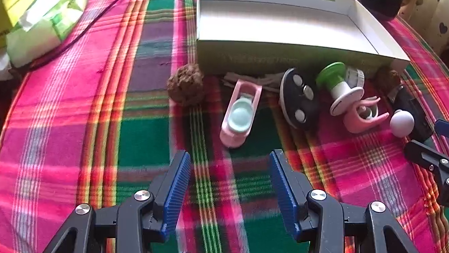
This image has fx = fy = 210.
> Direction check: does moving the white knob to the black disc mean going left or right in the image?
left
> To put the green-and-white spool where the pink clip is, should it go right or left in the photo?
left
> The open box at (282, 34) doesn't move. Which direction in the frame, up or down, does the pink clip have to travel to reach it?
up
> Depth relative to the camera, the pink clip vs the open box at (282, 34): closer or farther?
closer
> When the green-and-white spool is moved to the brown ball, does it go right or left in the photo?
left
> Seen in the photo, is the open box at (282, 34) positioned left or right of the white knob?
left
